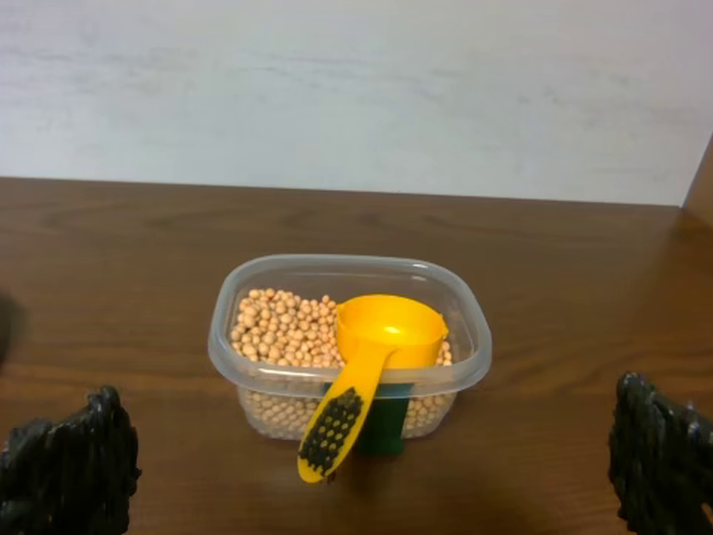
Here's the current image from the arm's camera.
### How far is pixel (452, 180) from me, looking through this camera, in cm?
In this image, the depth of pixel (452, 180) is roughly 63.7 cm.

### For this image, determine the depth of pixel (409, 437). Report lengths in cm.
The camera sees pixel (409, 437) at a depth of 30.0 cm.

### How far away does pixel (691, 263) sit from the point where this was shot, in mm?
From the lens, pixel (691, 263) is about 544 mm away.

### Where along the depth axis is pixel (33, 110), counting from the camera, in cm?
The distance from the camera to pixel (33, 110) is 53.2 cm.

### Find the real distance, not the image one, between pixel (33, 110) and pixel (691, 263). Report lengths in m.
The distance of pixel (33, 110) from pixel (691, 263) is about 0.761 m.

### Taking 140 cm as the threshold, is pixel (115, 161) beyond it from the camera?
Nope

